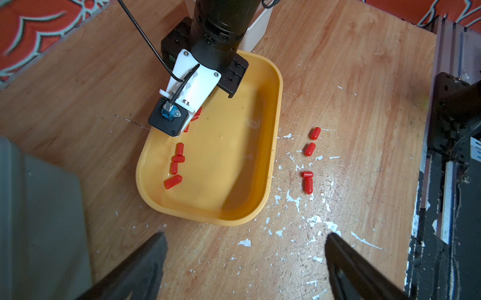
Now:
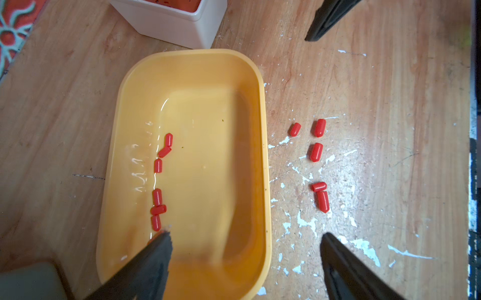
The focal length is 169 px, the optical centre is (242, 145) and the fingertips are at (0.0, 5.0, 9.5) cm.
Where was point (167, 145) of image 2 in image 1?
[196, 113]
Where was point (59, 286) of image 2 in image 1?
[80, 196]
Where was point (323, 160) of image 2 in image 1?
[313, 157]
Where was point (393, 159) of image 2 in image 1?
[365, 170]
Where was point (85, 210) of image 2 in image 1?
[116, 144]
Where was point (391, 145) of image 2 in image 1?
[365, 160]
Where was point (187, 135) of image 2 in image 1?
[213, 110]
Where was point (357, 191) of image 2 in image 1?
[335, 186]
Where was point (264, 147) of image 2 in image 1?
[274, 134]
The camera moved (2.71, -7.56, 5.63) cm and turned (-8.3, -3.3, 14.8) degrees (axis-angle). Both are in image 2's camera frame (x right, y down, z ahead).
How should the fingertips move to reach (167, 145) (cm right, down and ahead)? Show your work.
Same point in image 1: (196, 113)
Lens distortion: small
Corrected for the turn = (196, 113) rotated by (8.3, 3.3, -14.8) degrees = (195, 100)
Shift in y = 100 − 145 = -45 px
Pixels from centre = 100 − 145 = -45 px
Depth = (focal length × move down − pixels from centre × move ahead) ÷ shift = (169 × (-7.56) − (-45) × 5.63) ÷ (-45) = (-1277.64 − (-253.35)) ÷ (-45) = -1024.29 ÷ (-45) = 22.8 cm
Right of the camera = (x − centre x) × depth ÷ focal length = (167 − 242) × 22.8 ÷ 169 = -10.1 cm
Down from the camera = (y − centre y) × depth ÷ focal length = (145 − 145) × 22.8 ÷ 169 = 0.0 cm
Offset = (right, down, depth) − fingertips = (-10.1, 0.0, 22.8) − (0.0, 5.0, 9.5) = (-10.1, -5.0, 13.3) cm
Between the fingers? no
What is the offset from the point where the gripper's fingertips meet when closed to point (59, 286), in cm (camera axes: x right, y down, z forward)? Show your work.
Same point in image 1: (80, 196)
Lens distortion: small
Corrected for the turn = (80, 196) rotated by (8.3, 3.3, -14.8) degrees = (118, 203)
Shift in y = 203 − 286 = -83 px
Pixels from centre = 203 − 145 = 58 px
Depth = (focal length × move down − pixels from centre × move ahead) ÷ shift = (169 × (-7.56) − 58 × 5.63) ÷ (-83) = (-1277.64 − 326.54) ÷ (-83) = -1604.18 ÷ (-83) = 19.3 cm
Right of the camera ≈ -21.0 cm
Down from the camera ≈ 15.1 cm
Offset = (right, down, depth) − fingertips = (-21.0, 15.1, 19.3) − (0.0, 5.0, 9.5) = (-21.0, 10.1, 9.8) cm
Between the fingers? no
